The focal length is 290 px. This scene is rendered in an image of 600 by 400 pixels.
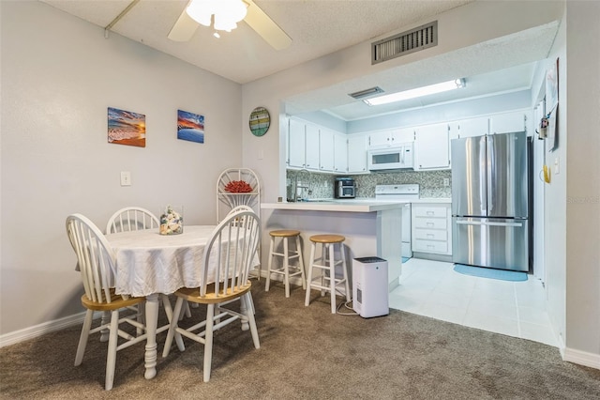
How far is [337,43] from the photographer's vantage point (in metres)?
2.72

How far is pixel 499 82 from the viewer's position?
12.1ft

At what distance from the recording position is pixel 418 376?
1.60 metres

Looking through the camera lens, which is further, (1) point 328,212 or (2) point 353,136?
(2) point 353,136

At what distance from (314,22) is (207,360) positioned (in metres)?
2.55

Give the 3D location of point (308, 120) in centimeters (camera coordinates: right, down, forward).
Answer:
(14, -125, 452)

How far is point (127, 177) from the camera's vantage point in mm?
2576

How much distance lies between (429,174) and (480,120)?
1063mm

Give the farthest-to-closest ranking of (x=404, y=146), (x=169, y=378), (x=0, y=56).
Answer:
1. (x=404, y=146)
2. (x=0, y=56)
3. (x=169, y=378)

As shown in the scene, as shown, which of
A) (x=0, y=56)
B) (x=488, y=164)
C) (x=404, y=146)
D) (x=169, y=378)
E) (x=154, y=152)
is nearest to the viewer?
(x=169, y=378)

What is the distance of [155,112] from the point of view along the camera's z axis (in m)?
2.79

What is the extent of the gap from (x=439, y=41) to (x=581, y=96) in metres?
1.05

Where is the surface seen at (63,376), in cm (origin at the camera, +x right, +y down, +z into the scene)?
(-133, 99, 161)

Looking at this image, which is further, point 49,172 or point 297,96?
point 297,96

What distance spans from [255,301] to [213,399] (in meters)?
1.27

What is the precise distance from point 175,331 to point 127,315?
3.18ft

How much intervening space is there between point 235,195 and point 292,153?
107 centimetres

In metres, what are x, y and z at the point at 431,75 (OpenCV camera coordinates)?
(1.24, -1.17, 2.70)

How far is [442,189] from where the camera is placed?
472cm

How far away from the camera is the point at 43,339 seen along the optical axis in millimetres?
2033

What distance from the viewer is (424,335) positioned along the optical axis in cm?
205

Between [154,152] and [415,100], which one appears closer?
[154,152]

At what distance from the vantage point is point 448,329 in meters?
2.15
